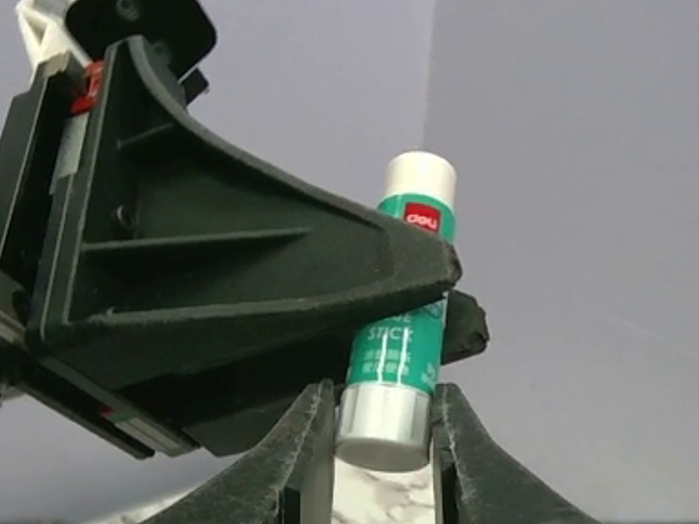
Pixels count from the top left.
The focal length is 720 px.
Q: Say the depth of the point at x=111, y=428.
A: 18 cm.
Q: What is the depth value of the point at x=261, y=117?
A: 72 cm.
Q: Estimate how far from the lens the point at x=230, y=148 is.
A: 18 cm.
